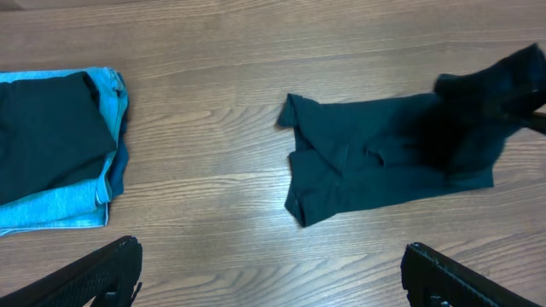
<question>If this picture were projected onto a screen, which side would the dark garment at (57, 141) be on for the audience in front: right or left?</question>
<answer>left</answer>
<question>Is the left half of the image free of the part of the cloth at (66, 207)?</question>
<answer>no</answer>
